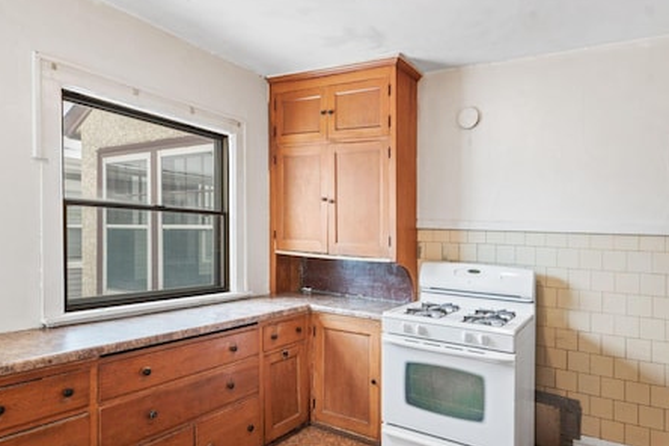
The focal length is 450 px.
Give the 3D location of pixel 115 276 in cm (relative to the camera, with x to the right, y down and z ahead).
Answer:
(-125, 31, 268)

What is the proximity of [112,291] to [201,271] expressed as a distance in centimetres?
66

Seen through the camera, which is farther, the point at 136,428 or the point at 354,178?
the point at 354,178

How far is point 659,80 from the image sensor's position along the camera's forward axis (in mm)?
2362

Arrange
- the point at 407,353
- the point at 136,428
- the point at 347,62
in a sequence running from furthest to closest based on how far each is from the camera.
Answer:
the point at 347,62 → the point at 407,353 → the point at 136,428

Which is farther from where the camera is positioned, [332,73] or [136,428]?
[332,73]

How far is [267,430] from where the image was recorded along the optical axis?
2.70 meters

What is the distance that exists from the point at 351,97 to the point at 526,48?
1120mm

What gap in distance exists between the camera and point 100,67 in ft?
7.89

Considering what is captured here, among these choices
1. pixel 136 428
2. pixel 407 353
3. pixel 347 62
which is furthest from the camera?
pixel 347 62

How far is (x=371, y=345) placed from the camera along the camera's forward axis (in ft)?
9.10

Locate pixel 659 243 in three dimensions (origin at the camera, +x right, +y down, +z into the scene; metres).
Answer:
(1.80, 0.11, 2.35)

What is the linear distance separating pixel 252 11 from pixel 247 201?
1.31 meters

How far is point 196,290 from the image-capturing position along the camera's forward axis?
3007 millimetres

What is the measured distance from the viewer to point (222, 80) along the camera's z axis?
3064mm

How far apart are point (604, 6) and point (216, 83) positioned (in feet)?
7.44

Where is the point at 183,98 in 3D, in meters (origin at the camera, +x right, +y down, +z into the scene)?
(-0.90, -0.75, 2.82)

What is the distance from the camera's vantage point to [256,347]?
104 inches

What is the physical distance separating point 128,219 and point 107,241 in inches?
7.3

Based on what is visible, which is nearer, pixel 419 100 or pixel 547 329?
pixel 547 329

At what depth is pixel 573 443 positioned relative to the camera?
2.53 meters

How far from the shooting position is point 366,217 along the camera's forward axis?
2989mm

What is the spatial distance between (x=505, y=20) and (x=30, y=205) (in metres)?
2.47
